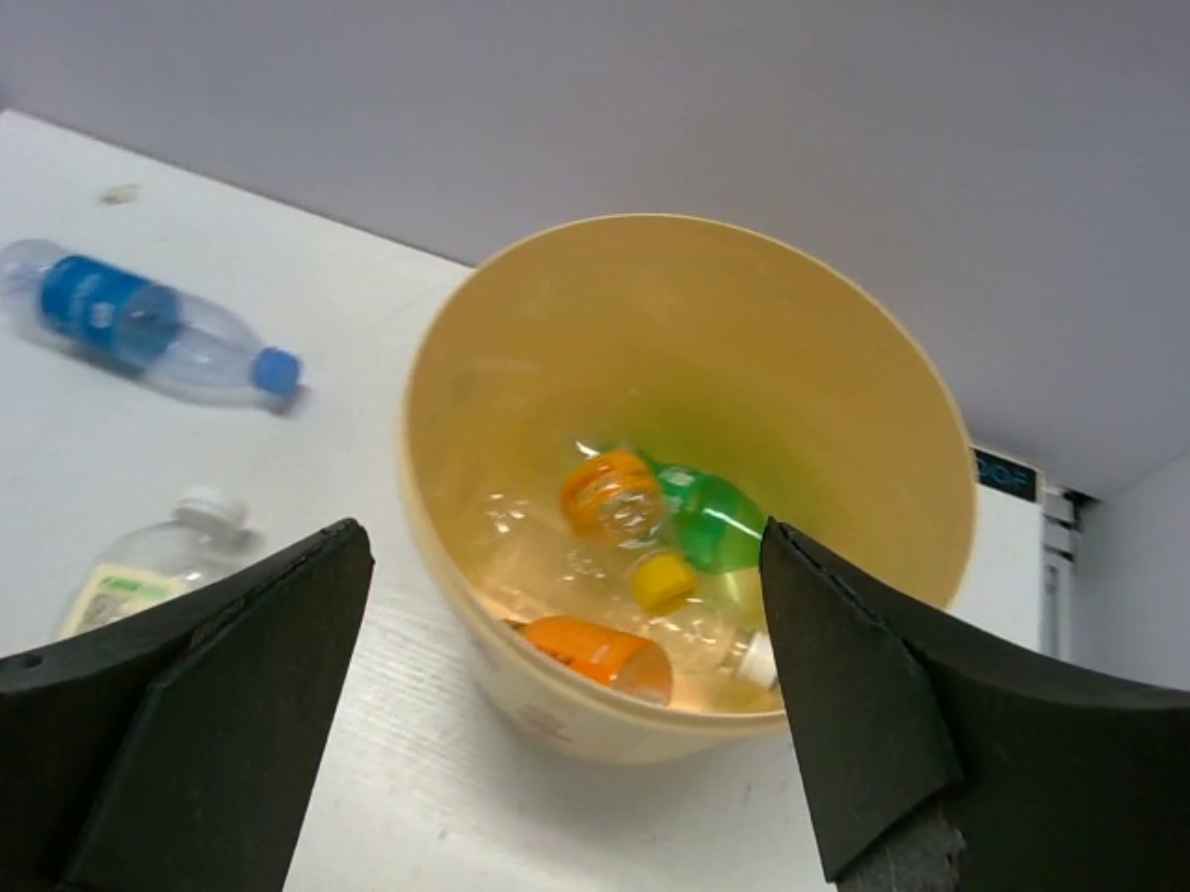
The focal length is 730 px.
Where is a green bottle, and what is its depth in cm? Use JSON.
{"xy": [716, 523], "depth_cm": 45.0}
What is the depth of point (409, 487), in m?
0.268
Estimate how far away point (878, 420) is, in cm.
35.1
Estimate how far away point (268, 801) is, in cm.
10.5
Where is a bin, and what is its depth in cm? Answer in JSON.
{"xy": [467, 372], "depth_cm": 34.5}
